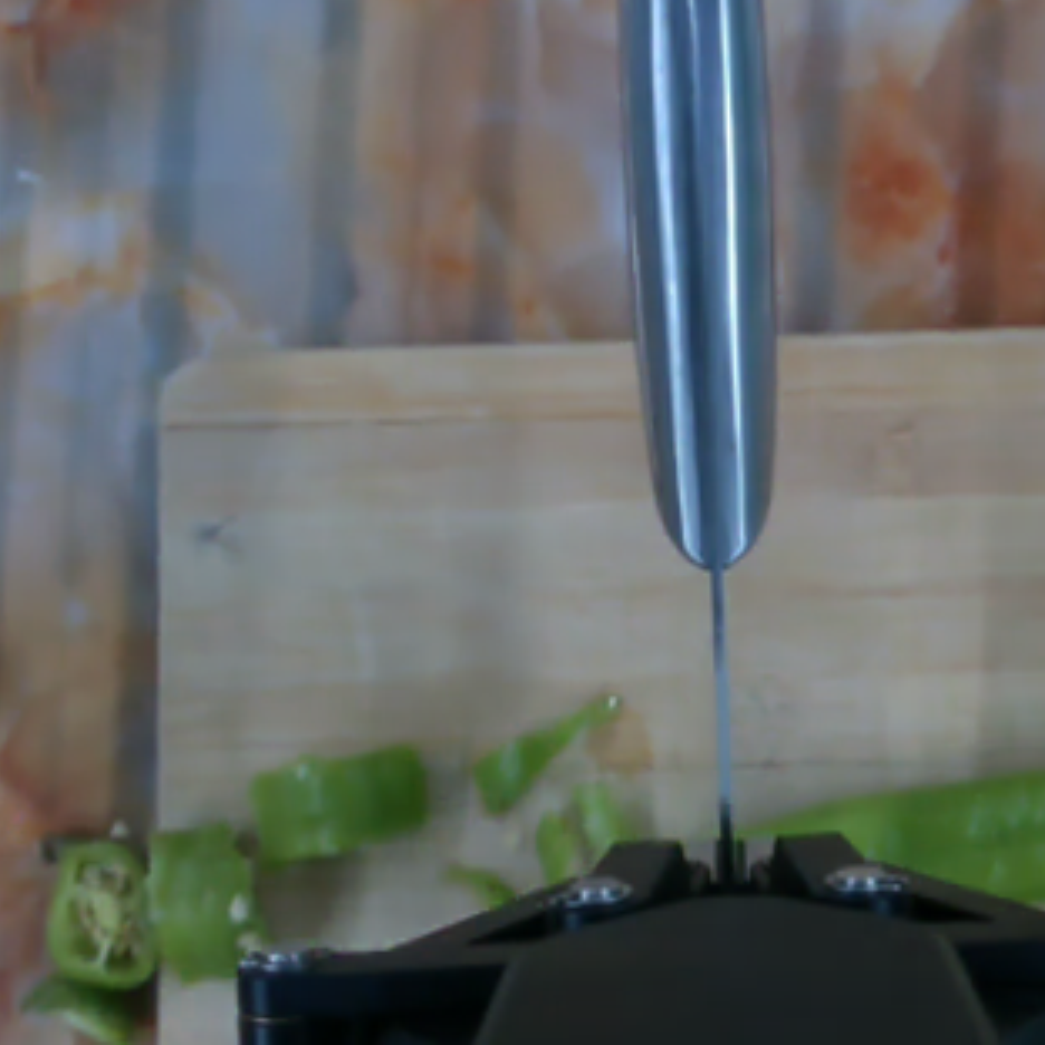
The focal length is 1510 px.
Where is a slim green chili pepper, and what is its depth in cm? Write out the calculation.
Position in the image: (339, 805)
Edges: (254, 816), (427, 792)
Apparent span = sqrt((427 - 254)^2 + (816 - 792)^2) = 175 px
True span ≈ 3.8 cm
Depth = focal length * true span / apparent span = 1510 * 3.8 / 175 = 32.8 cm
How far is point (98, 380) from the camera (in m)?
0.378
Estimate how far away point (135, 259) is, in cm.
37.9
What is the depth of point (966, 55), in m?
0.376
